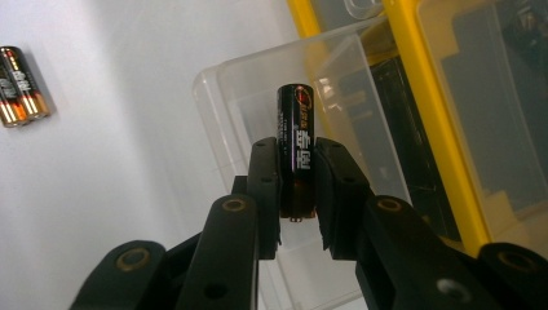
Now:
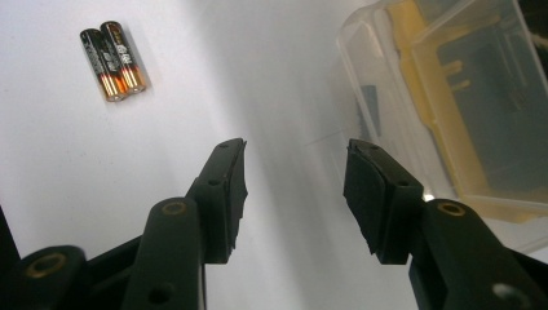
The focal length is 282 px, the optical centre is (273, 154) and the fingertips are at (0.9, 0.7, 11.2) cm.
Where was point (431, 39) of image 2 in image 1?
[331, 71]
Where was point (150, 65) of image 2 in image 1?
[55, 89]
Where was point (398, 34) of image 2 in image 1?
[305, 66]
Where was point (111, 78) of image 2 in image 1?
[9, 104]
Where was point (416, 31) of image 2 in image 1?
[320, 63]
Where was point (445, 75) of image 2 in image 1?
[346, 106]
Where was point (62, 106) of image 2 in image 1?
out of view
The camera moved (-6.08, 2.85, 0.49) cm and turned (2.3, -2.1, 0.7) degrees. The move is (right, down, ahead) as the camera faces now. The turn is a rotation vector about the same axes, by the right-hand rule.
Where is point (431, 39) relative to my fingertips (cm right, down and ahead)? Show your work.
In image 1: (331, 71)
Lens distortion: small
With the camera's turn undone = (331, 71) rotated by (-2.3, 2.1, -0.7) degrees = (340, 82)
Parallax in x = 340 − 431 = -91 px
Pixels from centre = 340 − 273 = 67 px
Depth = (focal length × move right − pixels from centre × move ahead) / parallax = (282 × (-6.08) − 67 × 0.49) / (-91) = (-1714.56 − 32.83) / (-91) = -1747.39 / (-91) = 19.2 cm
Right of the camera = (x − centre x) × depth / focal length = (431 − 273) × 19.2 / 282 = 10.8 cm
Down from the camera = (y − centre y) × depth / focal length = (39 − 154) × 19.2 / 282 = -7.8 cm
Offset = (right, down, depth) − fingertips = (10.8, -7.8, 19.2) − (0.9, 0.7, 11.2) = (9.9, -8.5, 8.0) cm
Between the fingers? no
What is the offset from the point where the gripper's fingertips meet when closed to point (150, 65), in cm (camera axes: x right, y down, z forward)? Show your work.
In image 1: (55, 89)
Lens distortion: small
With the camera's turn undone = (55, 89) rotated by (-2.3, 2.1, -0.7) degrees = (72, 105)
Parallax in x = 72 − 150 = -78 px
Pixels from centre = 72 − 273 = -201 px
Depth = (focal length × move right − pixels from centre × move ahead) / parallax = (282 × (-6.08) − (-201) × 0.49) / (-78) = (-1714.56 − (-98.49)) / (-78) = -1616.07 / (-78) = 20.7 cm
Right of the camera = (x − centre x) × depth / focal length = (150 − 273) × 20.7 / 282 = -9.0 cm
Down from the camera = (y − centre y) × depth / focal length = (65 − 154) × 20.7 / 282 = -6.5 cm
Offset = (right, down, depth) − fingertips = (-9.0, -6.5, 20.7) − (0.9, 0.7, 11.2) = (-9.9, -7.2, 9.5) cm
Between the fingers? no
